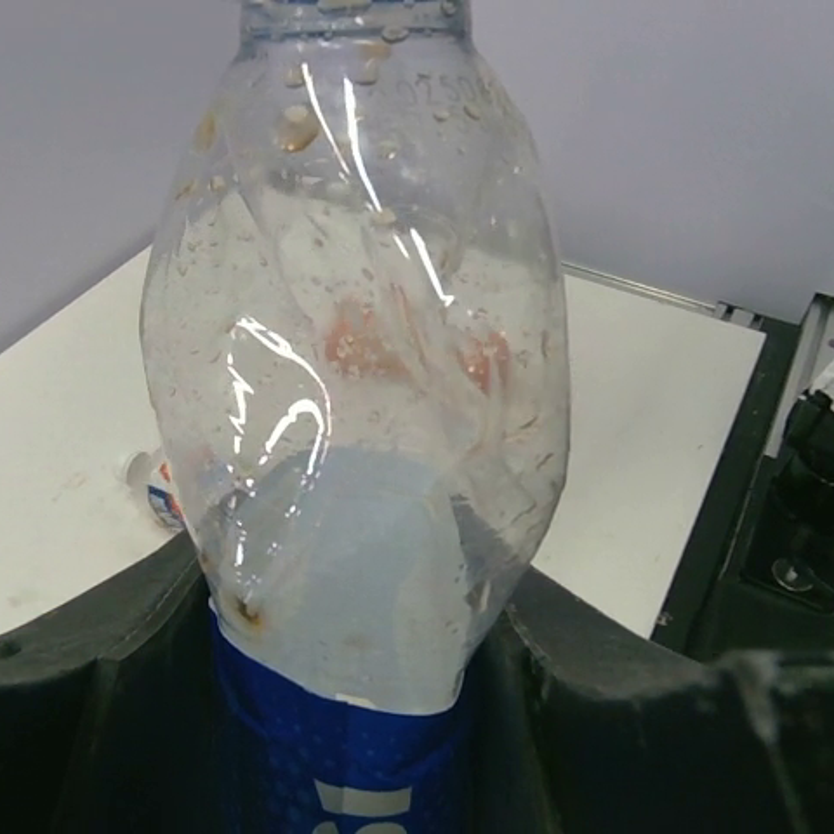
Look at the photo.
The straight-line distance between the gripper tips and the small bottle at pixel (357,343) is 7.6 cm.
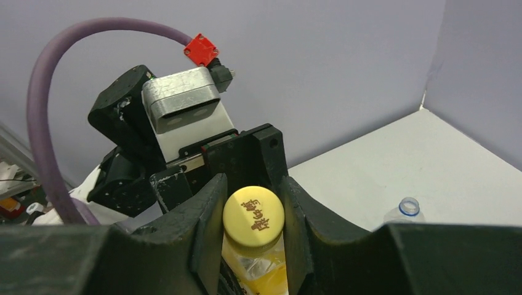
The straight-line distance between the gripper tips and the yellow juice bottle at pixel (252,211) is 2.5 cm.
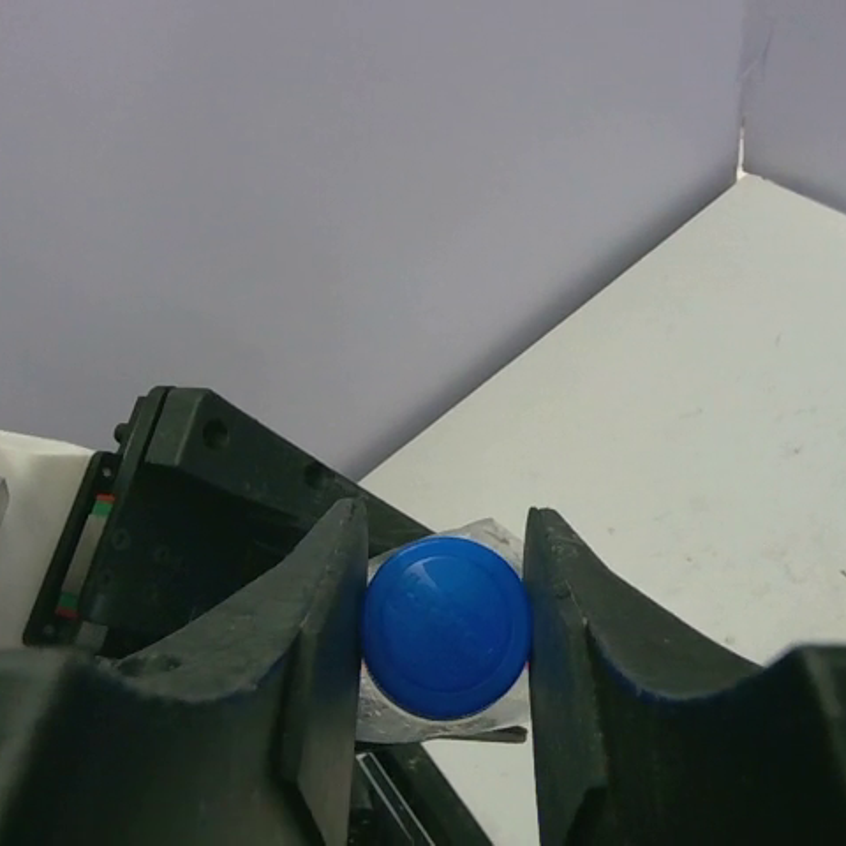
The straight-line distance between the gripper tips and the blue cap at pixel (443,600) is 3.3 cm.
